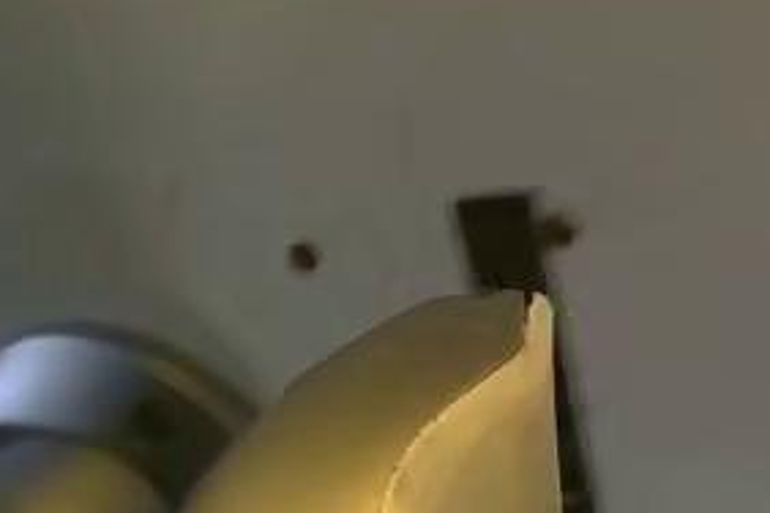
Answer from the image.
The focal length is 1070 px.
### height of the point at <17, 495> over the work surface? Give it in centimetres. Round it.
Its height is 5 centimetres.

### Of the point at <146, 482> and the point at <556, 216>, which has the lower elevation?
The point at <556, 216> is lower.

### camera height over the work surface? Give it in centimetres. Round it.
The camera is at 22 centimetres.

